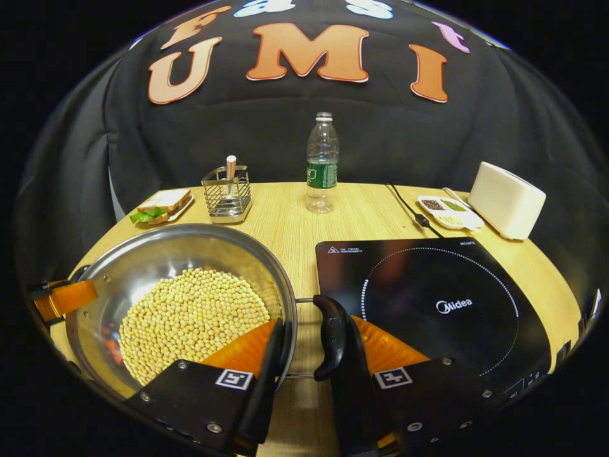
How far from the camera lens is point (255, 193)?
0.543 m

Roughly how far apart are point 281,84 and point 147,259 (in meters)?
0.602

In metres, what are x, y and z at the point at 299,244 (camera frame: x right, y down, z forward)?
(-0.009, 0.030, 0.346)

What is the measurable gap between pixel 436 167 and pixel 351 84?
470mm

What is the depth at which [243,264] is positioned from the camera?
223 millimetres

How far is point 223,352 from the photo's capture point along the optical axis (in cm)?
8.5

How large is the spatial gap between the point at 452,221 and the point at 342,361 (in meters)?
0.448

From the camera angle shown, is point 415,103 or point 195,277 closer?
point 195,277

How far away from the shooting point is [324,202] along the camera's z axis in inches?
16.98

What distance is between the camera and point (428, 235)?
359 millimetres

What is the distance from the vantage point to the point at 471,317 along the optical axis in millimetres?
137

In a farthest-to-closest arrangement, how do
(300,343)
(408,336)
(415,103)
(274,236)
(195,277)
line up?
(415,103), (274,236), (195,277), (300,343), (408,336)

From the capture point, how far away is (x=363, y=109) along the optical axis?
0.513 meters

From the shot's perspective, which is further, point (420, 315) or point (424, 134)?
point (424, 134)

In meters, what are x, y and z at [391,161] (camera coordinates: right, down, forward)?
(0.299, -0.265, 0.621)

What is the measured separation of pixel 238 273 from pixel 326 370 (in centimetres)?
17.0

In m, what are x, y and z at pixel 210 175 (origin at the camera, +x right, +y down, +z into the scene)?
(-0.198, -0.128, 0.383)

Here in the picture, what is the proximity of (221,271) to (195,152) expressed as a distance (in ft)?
1.697

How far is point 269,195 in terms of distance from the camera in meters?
0.530

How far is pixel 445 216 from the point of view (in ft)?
1.311

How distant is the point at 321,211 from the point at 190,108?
559mm

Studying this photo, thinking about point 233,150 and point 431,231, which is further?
point 233,150

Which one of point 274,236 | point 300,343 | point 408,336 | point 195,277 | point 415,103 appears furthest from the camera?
point 415,103
